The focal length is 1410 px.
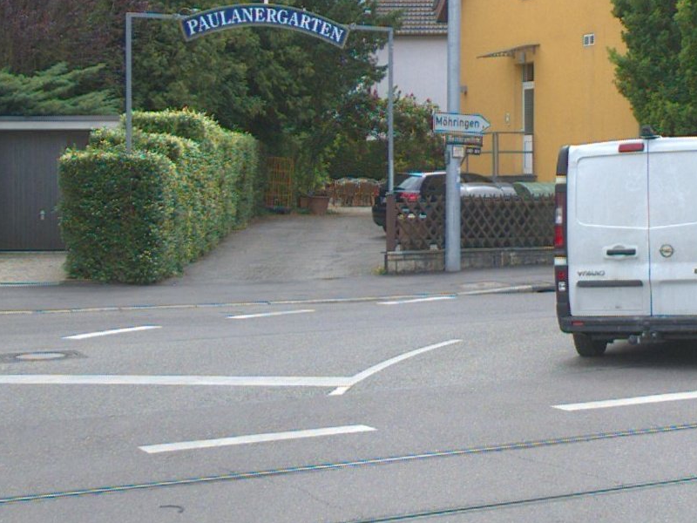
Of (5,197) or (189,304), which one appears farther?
(5,197)

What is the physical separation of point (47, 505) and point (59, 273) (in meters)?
16.3

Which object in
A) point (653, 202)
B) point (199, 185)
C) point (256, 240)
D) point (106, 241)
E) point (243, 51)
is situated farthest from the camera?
point (243, 51)

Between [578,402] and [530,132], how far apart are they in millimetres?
24715

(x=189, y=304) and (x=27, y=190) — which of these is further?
(x=27, y=190)

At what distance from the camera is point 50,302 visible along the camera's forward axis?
1987cm

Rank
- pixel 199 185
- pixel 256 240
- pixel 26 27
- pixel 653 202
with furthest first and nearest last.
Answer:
pixel 256 240
pixel 26 27
pixel 199 185
pixel 653 202

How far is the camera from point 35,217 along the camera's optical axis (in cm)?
2714

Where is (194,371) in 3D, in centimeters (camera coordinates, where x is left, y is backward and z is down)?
(132, -1242, 91)

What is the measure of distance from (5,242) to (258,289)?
24.1 ft

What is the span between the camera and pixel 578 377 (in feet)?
37.9

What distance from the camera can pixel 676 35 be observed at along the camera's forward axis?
27.3m

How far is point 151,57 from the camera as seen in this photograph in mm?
34562

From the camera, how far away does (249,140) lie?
112 ft

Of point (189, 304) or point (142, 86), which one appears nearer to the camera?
point (189, 304)

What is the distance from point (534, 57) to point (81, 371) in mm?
22857

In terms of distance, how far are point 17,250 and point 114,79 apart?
5858mm

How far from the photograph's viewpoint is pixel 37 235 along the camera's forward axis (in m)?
27.2

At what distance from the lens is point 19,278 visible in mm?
22582

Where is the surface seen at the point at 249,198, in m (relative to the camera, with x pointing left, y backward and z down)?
(2.46, -35.65, -1.52)

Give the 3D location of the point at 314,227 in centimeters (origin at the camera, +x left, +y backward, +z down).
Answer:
(84, -3452, -79)

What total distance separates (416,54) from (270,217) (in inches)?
979

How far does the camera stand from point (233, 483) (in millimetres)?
7649
